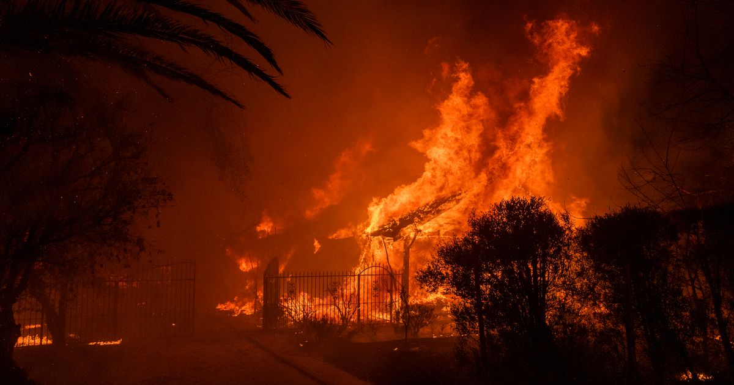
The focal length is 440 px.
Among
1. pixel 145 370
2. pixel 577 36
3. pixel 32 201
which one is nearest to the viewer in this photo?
pixel 32 201

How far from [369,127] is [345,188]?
12.5ft

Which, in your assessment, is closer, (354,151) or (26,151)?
(26,151)

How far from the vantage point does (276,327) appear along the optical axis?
14.4 meters

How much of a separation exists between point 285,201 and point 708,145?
1989 centimetres

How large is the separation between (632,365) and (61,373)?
423 inches

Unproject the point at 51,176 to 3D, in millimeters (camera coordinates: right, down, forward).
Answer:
(-5483, -271, 7656)

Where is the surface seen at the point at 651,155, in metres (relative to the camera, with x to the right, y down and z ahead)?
(12.24, -1.59, 18.92)

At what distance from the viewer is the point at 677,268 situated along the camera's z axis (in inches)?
250

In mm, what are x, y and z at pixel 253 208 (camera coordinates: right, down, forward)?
(-6161, 847, 23906)

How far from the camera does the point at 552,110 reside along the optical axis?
64.1 feet

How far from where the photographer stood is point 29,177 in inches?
296

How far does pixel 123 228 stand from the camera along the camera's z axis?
8.34m

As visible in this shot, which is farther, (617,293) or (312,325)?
(312,325)

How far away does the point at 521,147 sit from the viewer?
18922 mm

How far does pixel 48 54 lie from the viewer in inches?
261

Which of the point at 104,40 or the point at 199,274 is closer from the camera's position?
the point at 104,40

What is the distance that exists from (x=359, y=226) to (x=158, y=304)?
10.7 meters

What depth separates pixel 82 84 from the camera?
30.7 ft

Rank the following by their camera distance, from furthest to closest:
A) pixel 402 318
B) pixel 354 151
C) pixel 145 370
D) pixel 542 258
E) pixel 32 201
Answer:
pixel 354 151
pixel 402 318
pixel 145 370
pixel 32 201
pixel 542 258

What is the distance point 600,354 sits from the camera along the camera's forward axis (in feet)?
20.9

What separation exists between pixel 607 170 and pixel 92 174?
21458 millimetres

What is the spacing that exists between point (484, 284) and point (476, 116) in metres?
14.5
